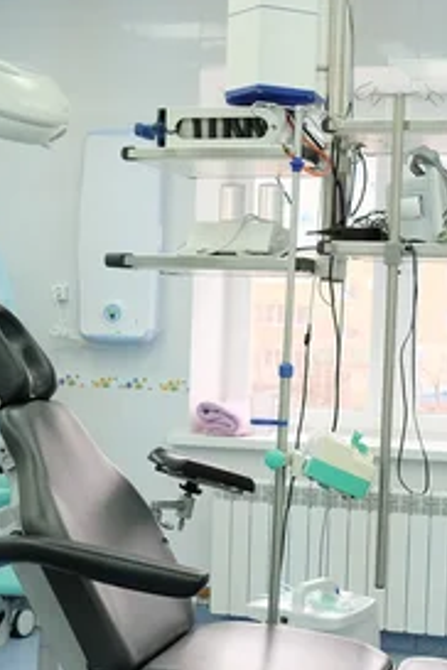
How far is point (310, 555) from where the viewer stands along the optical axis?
17.0ft

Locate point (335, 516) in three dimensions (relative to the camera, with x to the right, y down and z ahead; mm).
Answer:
(401, 653, 5170)

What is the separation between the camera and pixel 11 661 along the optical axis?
4758 millimetres

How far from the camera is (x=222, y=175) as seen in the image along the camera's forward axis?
3.76 meters

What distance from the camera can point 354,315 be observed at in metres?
5.67

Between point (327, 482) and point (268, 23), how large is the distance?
0.98 metres

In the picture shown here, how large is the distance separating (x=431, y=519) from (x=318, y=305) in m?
1.04

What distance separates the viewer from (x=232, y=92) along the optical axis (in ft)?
10.0

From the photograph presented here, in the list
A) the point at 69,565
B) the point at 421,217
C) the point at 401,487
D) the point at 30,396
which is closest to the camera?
the point at 69,565

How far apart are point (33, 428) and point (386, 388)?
862mm

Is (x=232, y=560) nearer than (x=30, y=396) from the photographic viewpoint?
No

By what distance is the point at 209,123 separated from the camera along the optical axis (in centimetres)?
327

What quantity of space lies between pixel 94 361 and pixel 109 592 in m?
3.03

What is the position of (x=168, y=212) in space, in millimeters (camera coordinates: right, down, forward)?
(-213, -473, 5528)

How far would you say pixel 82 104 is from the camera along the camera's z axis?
563 centimetres

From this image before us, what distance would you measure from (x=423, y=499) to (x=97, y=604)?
2702 mm

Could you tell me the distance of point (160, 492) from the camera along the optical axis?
18.1 feet

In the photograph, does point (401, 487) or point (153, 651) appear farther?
point (401, 487)

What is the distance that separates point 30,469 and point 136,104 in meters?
3.13

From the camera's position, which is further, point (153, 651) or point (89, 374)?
point (89, 374)

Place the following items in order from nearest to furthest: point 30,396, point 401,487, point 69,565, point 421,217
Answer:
point 69,565
point 30,396
point 421,217
point 401,487

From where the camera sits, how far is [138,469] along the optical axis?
557 cm

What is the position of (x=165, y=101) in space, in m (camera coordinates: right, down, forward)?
(-0.22, -0.90, 5.56)
